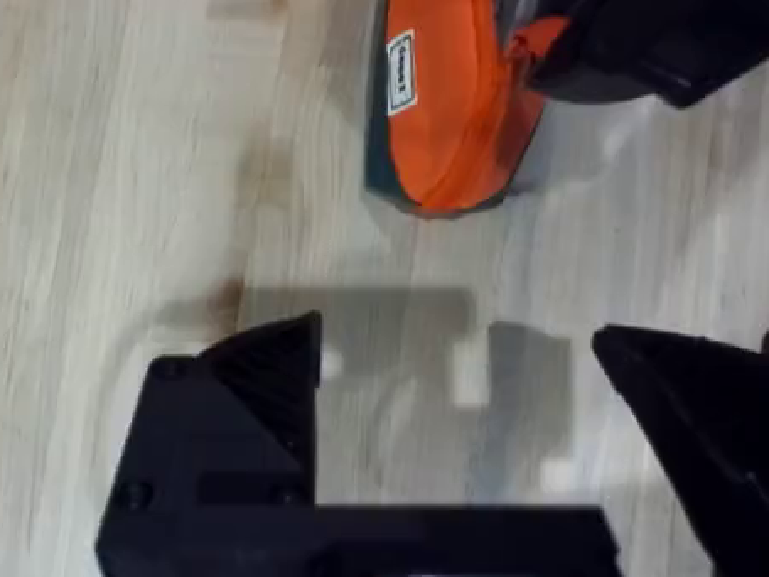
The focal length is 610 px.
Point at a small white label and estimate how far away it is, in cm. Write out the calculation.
Location: (400, 48)
Edge pixels: (403, 34), (403, 110)
Apparent size = 110 - 34 = 76 px
Real size ~ 3.7 cm
Distance = focal length * real size / apparent size = 610 * 3.7 / 76 = 29.7 cm
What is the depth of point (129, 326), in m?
0.340
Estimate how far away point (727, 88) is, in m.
0.349
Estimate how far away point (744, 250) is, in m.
0.342
